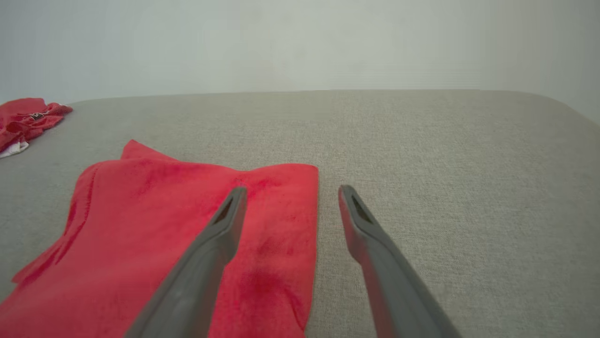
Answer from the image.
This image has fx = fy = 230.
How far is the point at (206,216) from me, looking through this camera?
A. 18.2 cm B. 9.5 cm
A. 18.2 cm

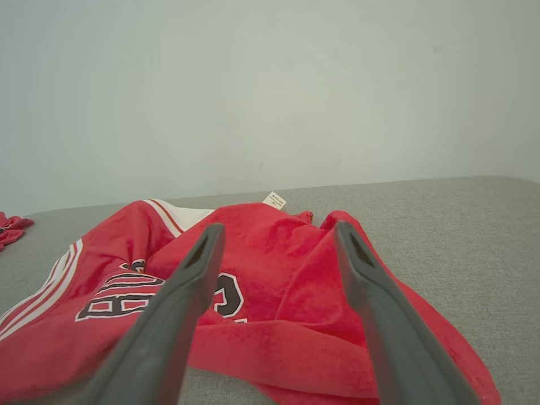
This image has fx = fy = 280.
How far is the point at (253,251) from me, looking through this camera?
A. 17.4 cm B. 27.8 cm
B. 27.8 cm

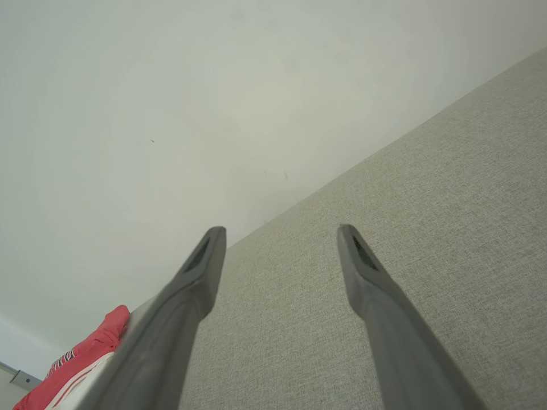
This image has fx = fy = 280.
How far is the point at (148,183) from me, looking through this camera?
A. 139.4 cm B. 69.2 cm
B. 69.2 cm

